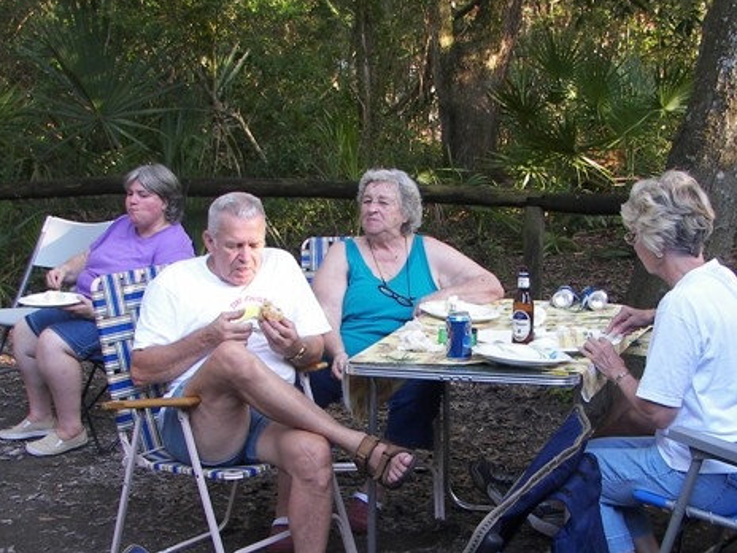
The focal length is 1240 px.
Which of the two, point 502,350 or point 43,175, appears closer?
point 502,350

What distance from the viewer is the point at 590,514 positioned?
2.60 m

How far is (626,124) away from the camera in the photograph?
26.2 feet

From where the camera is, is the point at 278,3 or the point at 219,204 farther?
the point at 278,3

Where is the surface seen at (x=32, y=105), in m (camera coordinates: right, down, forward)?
(-2.51, -1.27, 9.46)

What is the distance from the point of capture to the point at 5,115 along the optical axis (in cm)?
1015

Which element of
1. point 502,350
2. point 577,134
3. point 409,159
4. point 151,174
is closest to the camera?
point 502,350

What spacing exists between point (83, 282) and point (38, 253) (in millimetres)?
606

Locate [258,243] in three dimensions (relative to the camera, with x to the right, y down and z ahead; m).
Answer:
(-0.37, -0.11, 4.23)

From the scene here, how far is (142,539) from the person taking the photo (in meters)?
4.47

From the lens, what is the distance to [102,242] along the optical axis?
5.85 metres

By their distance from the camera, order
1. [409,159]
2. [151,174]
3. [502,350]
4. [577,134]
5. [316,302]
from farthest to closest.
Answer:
[409,159], [577,134], [151,174], [316,302], [502,350]

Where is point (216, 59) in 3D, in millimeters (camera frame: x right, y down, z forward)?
(-1075, -1538, 8953)

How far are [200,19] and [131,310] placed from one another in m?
4.97

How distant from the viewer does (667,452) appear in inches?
136

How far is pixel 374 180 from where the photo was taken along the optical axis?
4.75m

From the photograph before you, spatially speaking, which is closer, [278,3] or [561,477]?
[561,477]

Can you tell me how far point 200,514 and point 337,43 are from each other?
597 centimetres

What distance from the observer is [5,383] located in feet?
22.3

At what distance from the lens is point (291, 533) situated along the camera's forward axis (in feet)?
12.3

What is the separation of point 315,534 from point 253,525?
921 mm

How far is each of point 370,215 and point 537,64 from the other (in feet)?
13.7

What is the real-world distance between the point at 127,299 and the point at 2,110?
20.5 feet
